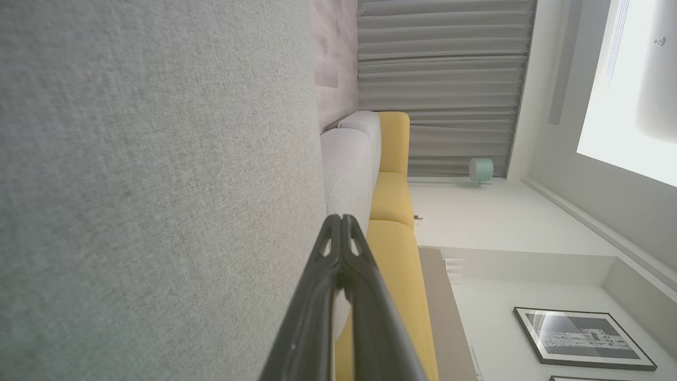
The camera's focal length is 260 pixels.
Estimate how far from the lens pixel x=167, y=38 is. A rough figure will do. Don't use digits.
twelve centimetres
I need to know which is nearer the camera, pixel x=229, y=52 or pixel x=520, y=59.
pixel x=229, y=52
Please report the distance between the lens and pixel x=329, y=19. A rough figure will do. Don't use digits.
one hundred eighty-three centimetres
depth of pixel x=466, y=234
A rough figure will do. Don't use digits.
two hundred eighteen centimetres
Need to know if pixel x=453, y=174 is further from the camera than pixel x=261, y=51.
yes
how far is it pixel x=261, y=51 to pixel x=453, y=174
A rough figure will do. Don't use digits.
three hundred eighty-five centimetres
Pixel x=466, y=234 is how far from pixel x=520, y=59? A rough figure will do. Don't use digits.
two hundred thirty-six centimetres
